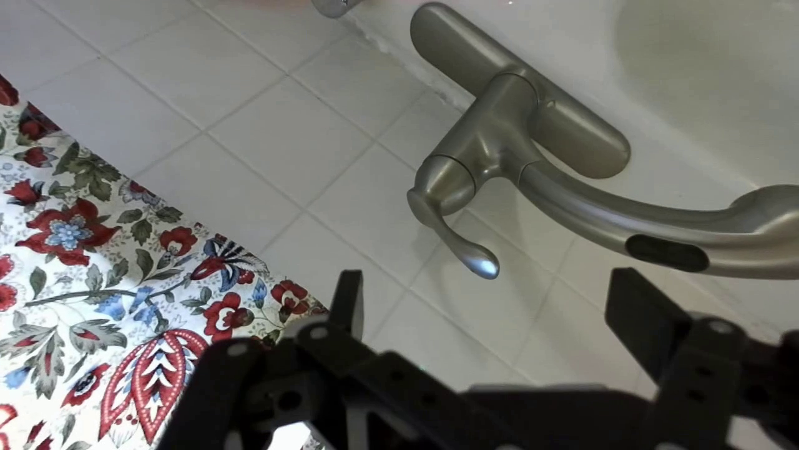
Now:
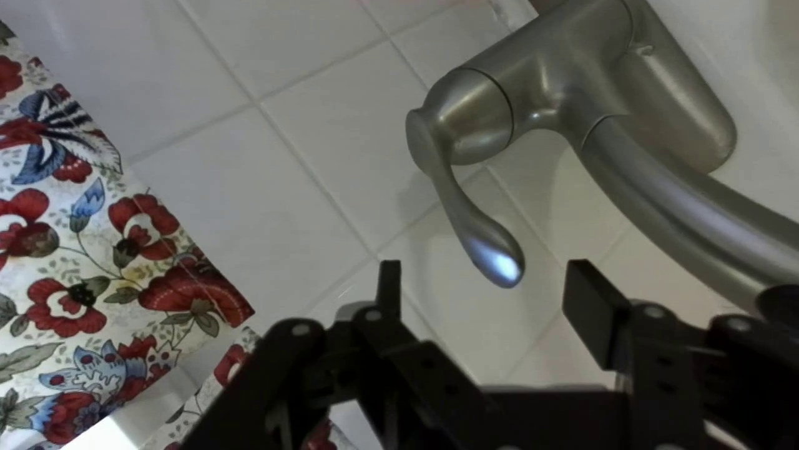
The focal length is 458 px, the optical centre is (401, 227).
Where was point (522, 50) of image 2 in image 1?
[466, 133]
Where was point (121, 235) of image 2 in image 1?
[281, 304]
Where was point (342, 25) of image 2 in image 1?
[343, 141]
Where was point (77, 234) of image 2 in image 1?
[261, 309]
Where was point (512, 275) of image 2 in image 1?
[493, 270]
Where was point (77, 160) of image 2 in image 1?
[246, 271]
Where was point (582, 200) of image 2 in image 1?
[541, 212]
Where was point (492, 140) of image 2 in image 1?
[464, 194]
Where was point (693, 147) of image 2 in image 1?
[604, 157]
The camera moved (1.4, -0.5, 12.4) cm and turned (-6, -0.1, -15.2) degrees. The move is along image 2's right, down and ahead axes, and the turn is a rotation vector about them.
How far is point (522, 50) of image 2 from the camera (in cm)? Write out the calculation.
In image 1: (466, 133)
Lens distortion: small
Corrected for the turn = (466, 133) rotated by (6, 0.1, 15.2) degrees = (498, 104)
Shift in y = 104 − 50 = 54 px
Pixels from centre = 104 − 227 = -123 px
Depth = (focal length × move down − pixels from centre × move ahead) / shift = (458 × (-0.5) − (-123) × 12.4) / 54 = (-229 − (-1525.2)) / 54 = 1296.2 / 54 = 24.0 cm
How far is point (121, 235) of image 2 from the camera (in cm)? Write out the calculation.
In image 1: (281, 304)
Lens distortion: small
Corrected for the turn = (281, 304) rotated by (6, 0.1, 15.2) degrees = (273, 222)
Shift in x = 273 − 121 = 152 px
Pixels from centre = 273 − 401 = -128 px
Depth = (focal length × move right − pixels from centre × move ahead) / shift = (458 × 1.4 − (-128) × 12.4) / 152 = (641.2 − (-1587.2)) / 152 = 2228.4 / 152 = 14.7 cm
